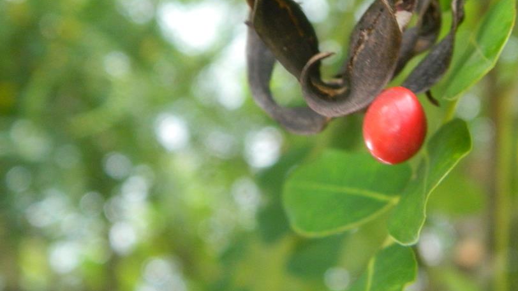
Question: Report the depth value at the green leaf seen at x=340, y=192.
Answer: ~13.5 cm

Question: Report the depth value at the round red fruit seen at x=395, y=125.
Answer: ~11.2 cm

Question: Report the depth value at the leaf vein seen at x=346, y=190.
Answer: ~13.5 cm

